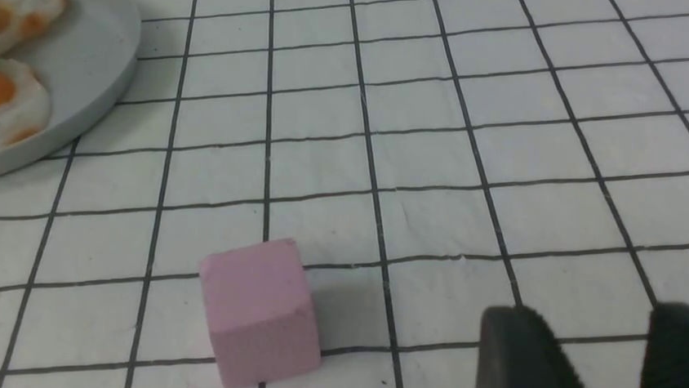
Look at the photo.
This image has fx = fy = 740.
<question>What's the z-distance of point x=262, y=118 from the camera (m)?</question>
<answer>0.369 m</answer>
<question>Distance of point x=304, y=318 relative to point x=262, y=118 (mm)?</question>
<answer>153 mm</answer>
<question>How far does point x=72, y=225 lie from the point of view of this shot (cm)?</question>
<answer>32.0 cm</answer>
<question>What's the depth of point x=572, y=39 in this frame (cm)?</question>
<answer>40.3 cm</answer>
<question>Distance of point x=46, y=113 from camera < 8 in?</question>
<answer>no</answer>
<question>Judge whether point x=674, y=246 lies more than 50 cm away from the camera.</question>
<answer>no</answer>
